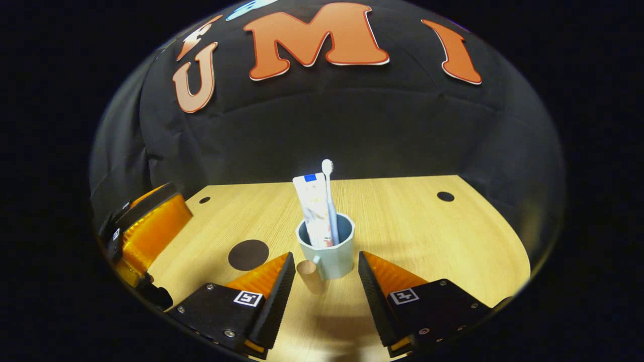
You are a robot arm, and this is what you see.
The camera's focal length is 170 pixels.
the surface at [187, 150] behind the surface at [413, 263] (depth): 310 mm
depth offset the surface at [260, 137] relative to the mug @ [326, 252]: 278 mm
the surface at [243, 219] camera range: 368 mm
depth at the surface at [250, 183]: 573 mm
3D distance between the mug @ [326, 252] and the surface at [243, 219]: 294 mm
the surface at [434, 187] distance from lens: 392 mm
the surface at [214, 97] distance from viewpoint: 347 mm
